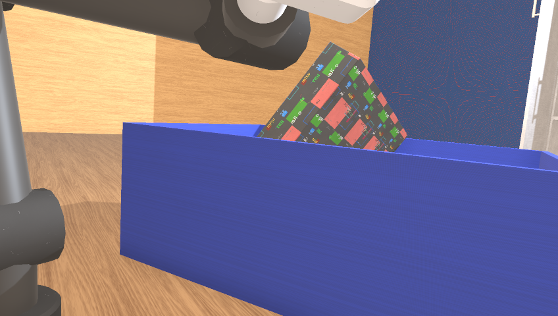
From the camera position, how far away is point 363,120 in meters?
0.599

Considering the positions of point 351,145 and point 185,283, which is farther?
point 351,145

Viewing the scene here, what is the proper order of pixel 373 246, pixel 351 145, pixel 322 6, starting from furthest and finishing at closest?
pixel 351 145 > pixel 373 246 > pixel 322 6

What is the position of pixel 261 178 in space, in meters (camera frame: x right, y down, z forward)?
(-0.022, 0.026, 0.476)

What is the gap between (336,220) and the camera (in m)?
0.429

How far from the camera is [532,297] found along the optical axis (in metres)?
0.339

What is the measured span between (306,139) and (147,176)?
0.254 metres

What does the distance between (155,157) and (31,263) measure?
0.226 m

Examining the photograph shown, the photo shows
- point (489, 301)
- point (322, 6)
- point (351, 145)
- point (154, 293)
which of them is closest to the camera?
point (322, 6)

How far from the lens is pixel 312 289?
45.0 centimetres

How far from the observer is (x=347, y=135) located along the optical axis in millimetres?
593

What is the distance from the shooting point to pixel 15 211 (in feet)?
1.189

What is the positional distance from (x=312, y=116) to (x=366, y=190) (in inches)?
5.56

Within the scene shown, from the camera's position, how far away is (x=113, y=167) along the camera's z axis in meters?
1.431

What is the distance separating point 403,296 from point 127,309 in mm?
327

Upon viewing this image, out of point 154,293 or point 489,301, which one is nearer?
point 489,301

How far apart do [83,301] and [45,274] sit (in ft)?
0.357

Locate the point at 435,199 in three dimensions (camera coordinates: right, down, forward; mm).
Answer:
(156, 41, 374)

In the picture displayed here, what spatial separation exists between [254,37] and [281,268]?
0.288 metres

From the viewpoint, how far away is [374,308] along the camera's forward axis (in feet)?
1.356

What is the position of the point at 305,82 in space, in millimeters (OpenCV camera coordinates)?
(37, -106, 526)

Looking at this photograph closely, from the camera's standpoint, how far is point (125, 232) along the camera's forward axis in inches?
24.22

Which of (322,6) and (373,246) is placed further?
(373,246)
